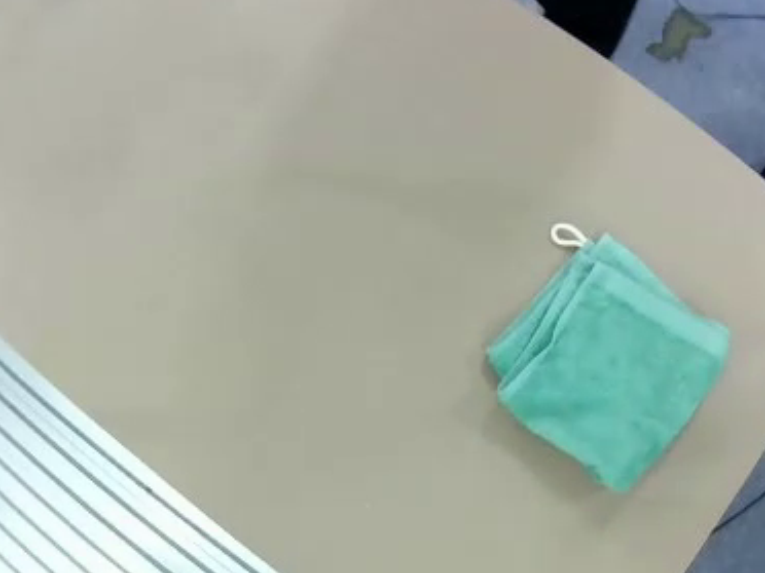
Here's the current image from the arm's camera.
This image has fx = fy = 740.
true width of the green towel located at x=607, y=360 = 0.173 m
